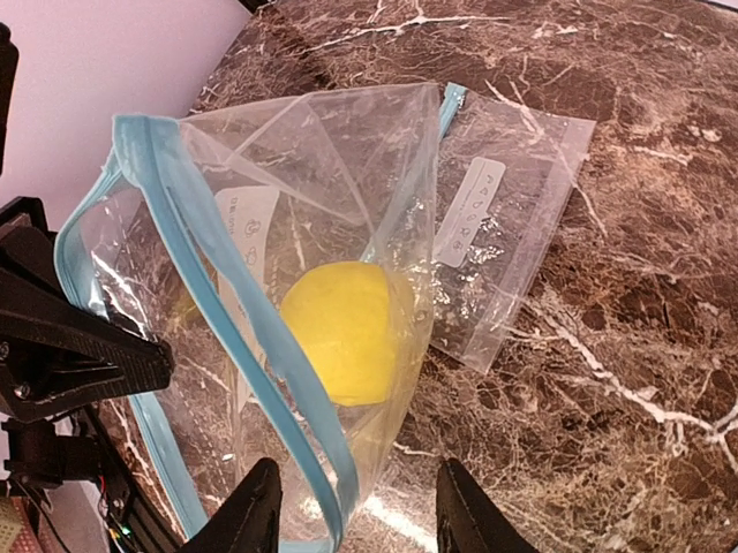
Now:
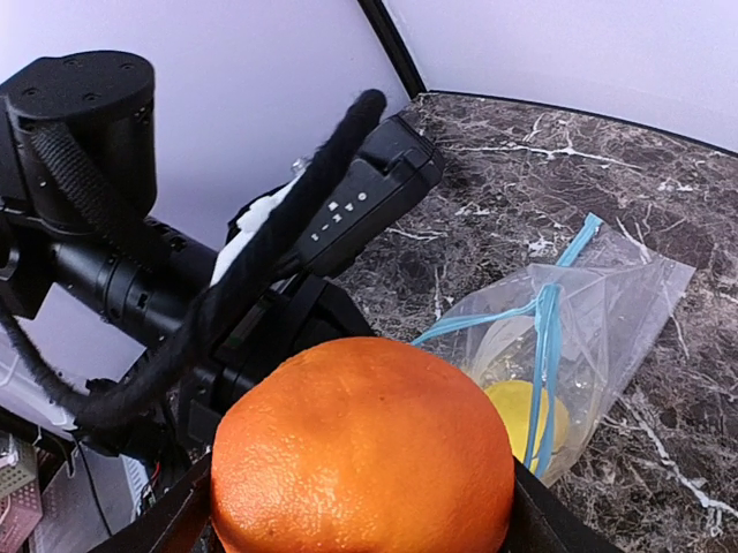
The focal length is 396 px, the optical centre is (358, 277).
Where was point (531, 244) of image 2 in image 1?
[386, 137]
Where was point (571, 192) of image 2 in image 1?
[427, 65]
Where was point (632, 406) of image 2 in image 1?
[543, 310]
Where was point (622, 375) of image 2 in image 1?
[522, 272]
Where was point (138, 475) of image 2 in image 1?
[94, 492]
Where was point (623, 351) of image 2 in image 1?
[518, 243]
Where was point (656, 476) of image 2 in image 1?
[591, 394]
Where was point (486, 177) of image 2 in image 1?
[329, 75]
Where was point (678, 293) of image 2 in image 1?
[579, 155]
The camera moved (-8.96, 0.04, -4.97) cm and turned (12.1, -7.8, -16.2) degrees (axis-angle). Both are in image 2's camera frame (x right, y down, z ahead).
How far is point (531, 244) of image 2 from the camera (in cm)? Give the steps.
Same point in image 1: (386, 137)
Lens distortion: too large to triangulate
Depth by eye ≈ 39.5 cm
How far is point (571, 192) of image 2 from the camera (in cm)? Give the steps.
Same point in image 1: (427, 65)
Lens distortion: too large to triangulate
Depth by eye ≈ 40.6 cm
